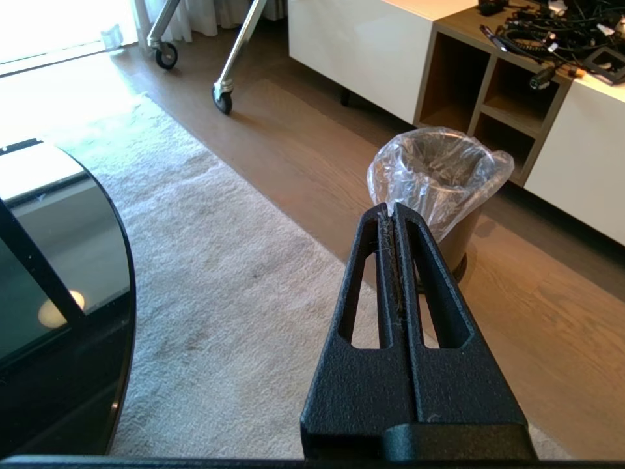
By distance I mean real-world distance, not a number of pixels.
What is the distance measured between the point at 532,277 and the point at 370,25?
853 millimetres

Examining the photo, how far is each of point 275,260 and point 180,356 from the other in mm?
310

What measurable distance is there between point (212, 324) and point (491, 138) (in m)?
0.892

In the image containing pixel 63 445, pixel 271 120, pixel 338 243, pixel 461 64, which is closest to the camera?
pixel 63 445

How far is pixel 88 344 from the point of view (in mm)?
404

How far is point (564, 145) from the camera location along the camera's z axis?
36.97 inches

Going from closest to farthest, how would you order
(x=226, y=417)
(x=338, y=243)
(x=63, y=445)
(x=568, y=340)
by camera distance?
1. (x=63, y=445)
2. (x=226, y=417)
3. (x=568, y=340)
4. (x=338, y=243)

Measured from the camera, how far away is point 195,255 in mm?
1069

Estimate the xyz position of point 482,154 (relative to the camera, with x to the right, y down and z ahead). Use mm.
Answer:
(356, -167, 861)

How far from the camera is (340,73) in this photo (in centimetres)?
146.6

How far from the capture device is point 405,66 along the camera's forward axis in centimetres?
121.4

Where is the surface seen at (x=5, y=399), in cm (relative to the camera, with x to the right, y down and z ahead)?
(-25.2, 13.6, 37.1)

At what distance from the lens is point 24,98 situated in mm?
1566

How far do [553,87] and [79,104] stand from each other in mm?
1522

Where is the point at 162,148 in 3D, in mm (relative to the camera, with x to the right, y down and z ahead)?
(-465, -268, 1375)

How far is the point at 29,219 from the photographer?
20.21 inches

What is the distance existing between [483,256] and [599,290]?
295 millimetres

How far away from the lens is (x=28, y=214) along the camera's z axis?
1.701 ft

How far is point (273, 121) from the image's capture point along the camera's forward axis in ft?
4.927

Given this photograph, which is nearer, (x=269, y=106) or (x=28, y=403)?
(x=28, y=403)

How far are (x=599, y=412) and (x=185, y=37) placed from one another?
2.020 meters

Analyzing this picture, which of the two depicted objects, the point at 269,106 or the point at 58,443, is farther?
the point at 269,106

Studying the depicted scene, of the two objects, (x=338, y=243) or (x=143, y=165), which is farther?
(x=143, y=165)
